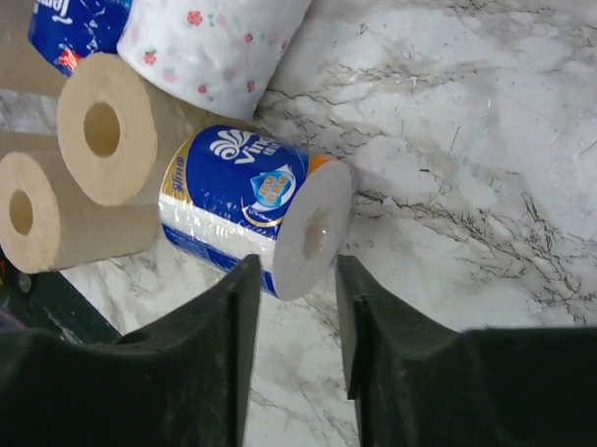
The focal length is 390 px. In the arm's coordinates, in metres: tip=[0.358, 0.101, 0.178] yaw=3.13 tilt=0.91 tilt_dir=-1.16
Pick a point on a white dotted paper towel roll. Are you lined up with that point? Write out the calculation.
White dotted paper towel roll: at (207, 36)
Spot straight below the gripper: (403, 222)
Gap right in the image ≈ -0.106 m
Gap up in the image ≈ 0.124 m
Image right, in the arm's axes = (cos(yaw), sin(yaw)) = (cos(3.13), sin(3.13)) = (-1.000, 0.012)
Image up, in the arm's axes = (-sin(yaw), cos(yaw)) = (-0.012, -1.000)
Move = gap right × image right + gap up × image up = -0.106 × (-1.000, 0.012) + 0.124 × (-0.012, -1.000) = (0.105, -0.125) m
Target = tip + move = (0.358, 0.101) + (0.105, -0.125) = (0.463, -0.024) m
Distance to move = √(0.105² + (-0.125)²) = 0.163 m
Lined up (within 0.02 m)? 0.163 ≥ 0.02, so no
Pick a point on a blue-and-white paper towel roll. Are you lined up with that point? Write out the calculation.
Blue-and-white paper towel roll: at (243, 194)
Spot straight below the gripper: (403, 222)
Gap right in the image ≈ -0.073 m
Gap up in the image ≈ 0.023 m
Image right, in the arm's axes = (cos(yaw), sin(yaw)) = (cos(3.13), sin(3.13)) = (-1.000, 0.012)
Image up, in the arm's axes = (-sin(yaw), cos(yaw)) = (-0.012, -1.000)
Move = gap right × image right + gap up × image up = -0.073 × (-1.000, 0.012) + 0.023 × (-0.012, -1.000) = (0.073, -0.024) m
Target = tip + move = (0.358, 0.101) + (0.073, -0.024) = (0.431, 0.077) m
Distance to move = √(0.073² + (-0.024)²) = 0.077 m
Lined up (within 0.02 m)? 0.077 ≥ 0.02, so no
